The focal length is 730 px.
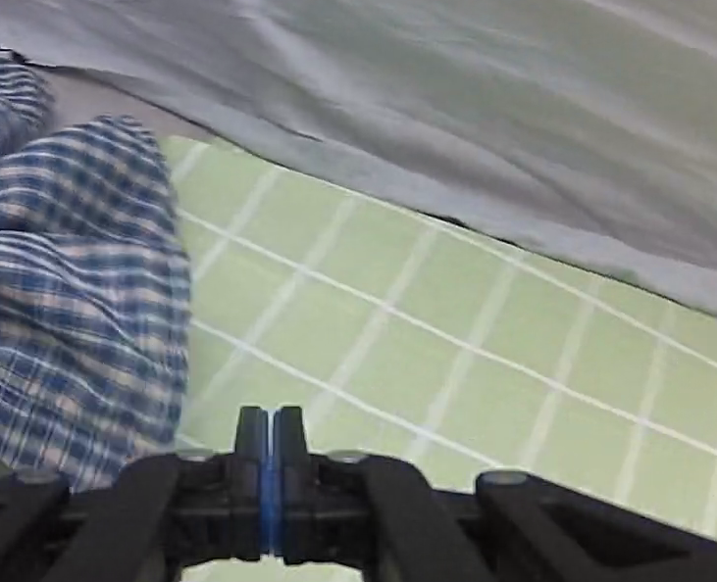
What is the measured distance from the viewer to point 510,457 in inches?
9.68

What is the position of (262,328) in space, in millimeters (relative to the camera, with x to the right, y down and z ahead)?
(-36, 14, 272)

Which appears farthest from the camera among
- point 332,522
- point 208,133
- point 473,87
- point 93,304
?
point 208,133

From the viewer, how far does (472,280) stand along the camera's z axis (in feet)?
0.97

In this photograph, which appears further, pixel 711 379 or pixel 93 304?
pixel 711 379

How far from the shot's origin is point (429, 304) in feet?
0.94

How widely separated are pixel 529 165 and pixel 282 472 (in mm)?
248

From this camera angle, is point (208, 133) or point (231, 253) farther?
point (208, 133)

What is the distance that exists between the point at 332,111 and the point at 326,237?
6.9 cm

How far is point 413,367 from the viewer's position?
268 millimetres

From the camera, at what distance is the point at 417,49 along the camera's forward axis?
0.30m

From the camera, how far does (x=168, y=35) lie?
0.36 metres

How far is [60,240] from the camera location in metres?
0.22

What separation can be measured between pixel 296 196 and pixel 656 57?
0.16 metres

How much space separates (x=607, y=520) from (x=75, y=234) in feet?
0.67

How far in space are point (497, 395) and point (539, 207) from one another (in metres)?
0.10

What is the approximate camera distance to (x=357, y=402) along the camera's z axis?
0.26 m

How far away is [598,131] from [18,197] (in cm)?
23.2

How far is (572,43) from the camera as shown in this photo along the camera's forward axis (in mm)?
276

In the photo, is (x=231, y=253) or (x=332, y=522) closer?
(x=332, y=522)

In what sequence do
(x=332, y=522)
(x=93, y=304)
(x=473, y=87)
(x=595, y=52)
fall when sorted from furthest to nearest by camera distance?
(x=473, y=87) > (x=595, y=52) > (x=93, y=304) > (x=332, y=522)

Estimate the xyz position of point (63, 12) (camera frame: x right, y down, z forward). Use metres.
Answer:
(-0.175, -0.167, 0.392)

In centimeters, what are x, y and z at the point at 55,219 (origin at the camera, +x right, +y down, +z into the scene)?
(-10.1, -2.3, 22.9)
